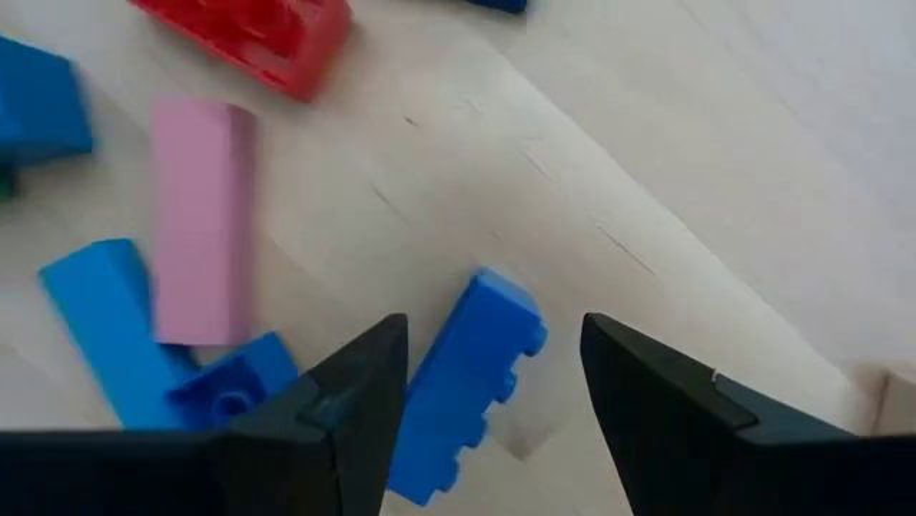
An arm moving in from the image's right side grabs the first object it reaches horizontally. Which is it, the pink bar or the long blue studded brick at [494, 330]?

the long blue studded brick

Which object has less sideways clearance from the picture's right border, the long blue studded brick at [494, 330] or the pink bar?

the long blue studded brick

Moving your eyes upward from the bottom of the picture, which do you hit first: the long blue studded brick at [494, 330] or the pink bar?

the long blue studded brick

